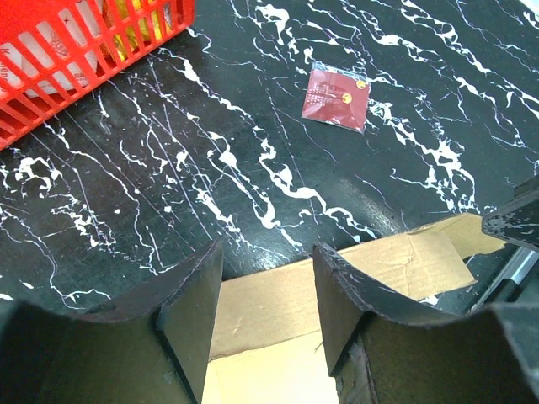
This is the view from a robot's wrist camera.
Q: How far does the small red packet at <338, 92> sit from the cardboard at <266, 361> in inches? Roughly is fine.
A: That's roughly 11 inches.
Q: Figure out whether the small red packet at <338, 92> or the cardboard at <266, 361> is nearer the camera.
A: The cardboard sits closer.
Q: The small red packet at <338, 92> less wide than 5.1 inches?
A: yes
